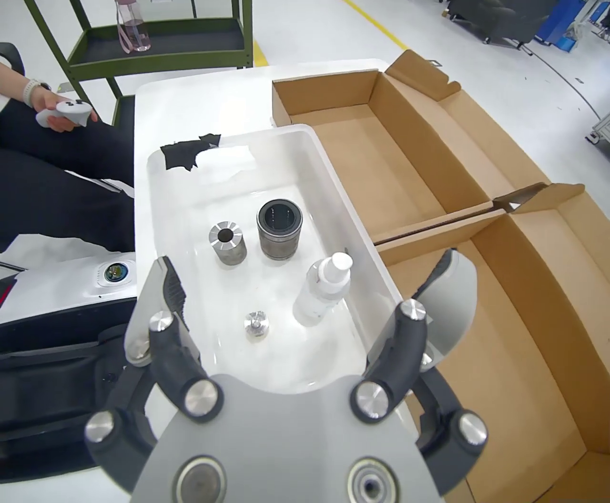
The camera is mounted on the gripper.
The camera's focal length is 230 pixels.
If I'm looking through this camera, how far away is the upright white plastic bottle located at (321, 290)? 18.9 cm
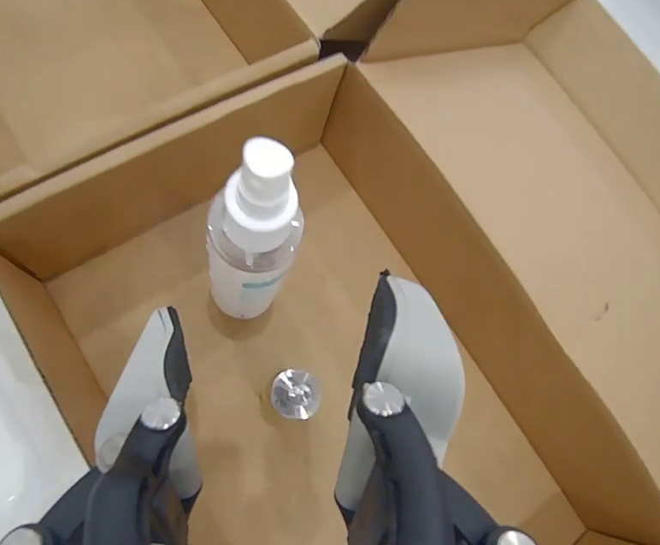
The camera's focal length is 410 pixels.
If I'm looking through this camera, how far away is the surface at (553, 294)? 22.5 cm
